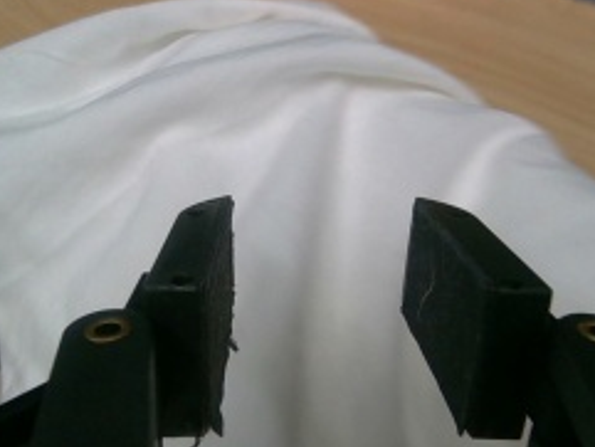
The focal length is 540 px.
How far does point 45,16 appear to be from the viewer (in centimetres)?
42.3

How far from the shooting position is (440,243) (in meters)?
0.09

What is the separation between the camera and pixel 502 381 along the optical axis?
7.7 cm

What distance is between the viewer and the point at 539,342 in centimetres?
7.5

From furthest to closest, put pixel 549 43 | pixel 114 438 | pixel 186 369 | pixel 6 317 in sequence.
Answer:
pixel 549 43
pixel 6 317
pixel 186 369
pixel 114 438

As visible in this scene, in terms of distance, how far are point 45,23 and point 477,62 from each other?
329 millimetres

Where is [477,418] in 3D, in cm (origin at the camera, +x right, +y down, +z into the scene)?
(2.6, 2.8, 7.9)

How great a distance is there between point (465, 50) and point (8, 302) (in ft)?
1.06

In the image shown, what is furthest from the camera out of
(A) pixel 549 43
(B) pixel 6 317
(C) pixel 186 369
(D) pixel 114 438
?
(A) pixel 549 43

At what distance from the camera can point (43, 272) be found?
19.7cm

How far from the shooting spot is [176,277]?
0.246 feet

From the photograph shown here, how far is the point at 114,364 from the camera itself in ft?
0.20

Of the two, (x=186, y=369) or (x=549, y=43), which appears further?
(x=549, y=43)

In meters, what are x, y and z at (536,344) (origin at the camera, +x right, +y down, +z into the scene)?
(0.033, 0.017, 0.076)

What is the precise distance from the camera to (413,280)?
105mm

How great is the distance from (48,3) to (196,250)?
1.467 feet

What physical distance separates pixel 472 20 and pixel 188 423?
395 millimetres

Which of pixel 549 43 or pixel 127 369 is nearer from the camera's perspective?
pixel 127 369

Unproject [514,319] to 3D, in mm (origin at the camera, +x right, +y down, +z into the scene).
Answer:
(29, 13, 74)

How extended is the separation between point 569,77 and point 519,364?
330 millimetres

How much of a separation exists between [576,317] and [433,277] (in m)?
0.03

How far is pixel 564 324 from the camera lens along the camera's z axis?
0.07 m

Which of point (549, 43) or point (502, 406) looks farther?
point (549, 43)
